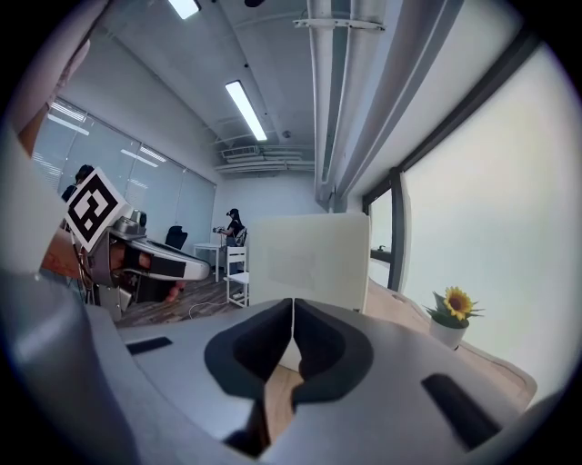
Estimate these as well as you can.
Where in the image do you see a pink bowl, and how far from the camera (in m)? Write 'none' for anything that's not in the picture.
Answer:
none
Is it the spot at (203, 154) or the panel near (309, 258) that's closer to the camera? Write 'none' for anything that's not in the picture.
Answer:
the panel near (309, 258)
